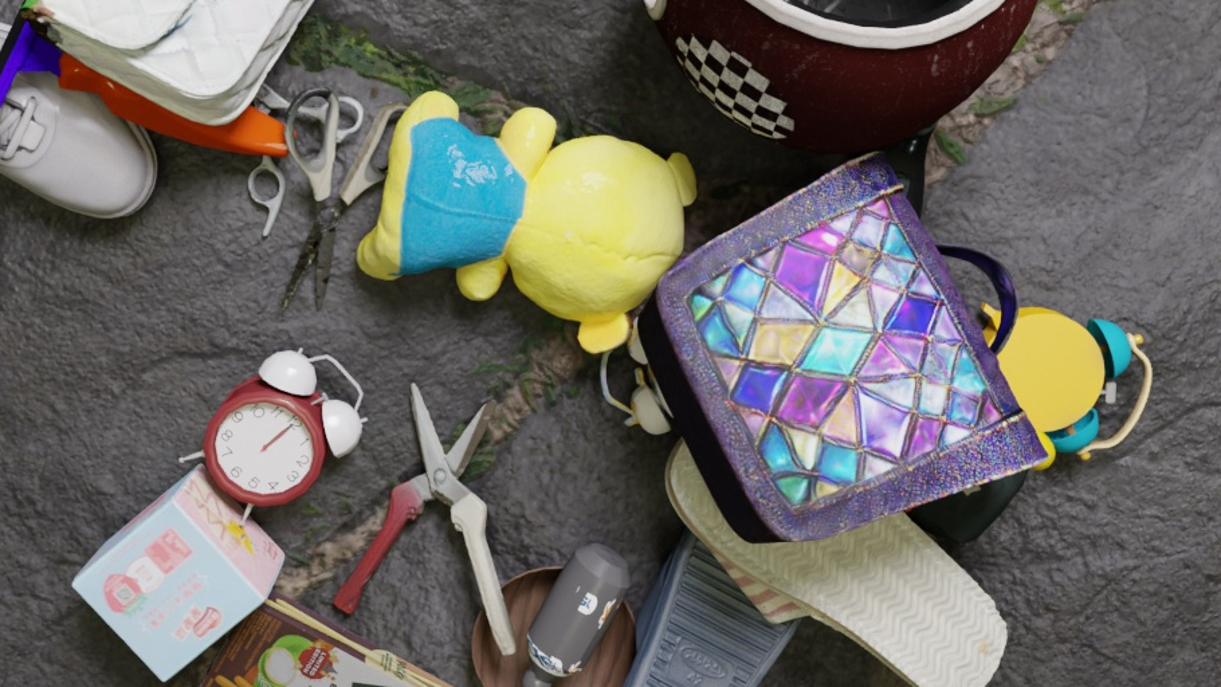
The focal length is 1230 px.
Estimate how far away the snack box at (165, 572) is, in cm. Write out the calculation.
Edge pixels: (122, 641), (252, 520)
Physical size ≈ 12.3 cm
Size in the image = sqrt((252 - 122)^2 + (641 - 520)^2) = 178 px
Depth = focal length * physical size / size in the image = 1230 * 12.3 / 178 = 85.0 cm
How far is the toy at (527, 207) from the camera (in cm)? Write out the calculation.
Edge pixels: (387, 155), (682, 250)
Physical size ≈ 20.6 cm
Size in the image = sqrt((682 - 387)^2 + (250 - 155)^2) = 310 px
Depth = focal length * physical size / size in the image = 1230 * 20.6 / 310 = 81.7 cm
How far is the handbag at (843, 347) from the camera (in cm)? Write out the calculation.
Edge pixels: (674, 427), (1012, 284)
Physical size ≈ 22.7 cm
Size in the image = sqrt((1012 - 674)^2 + (427 - 284)^2) = 367 px
Depth = focal length * physical size / size in the image = 1230 * 22.7 / 367 = 76.1 cm
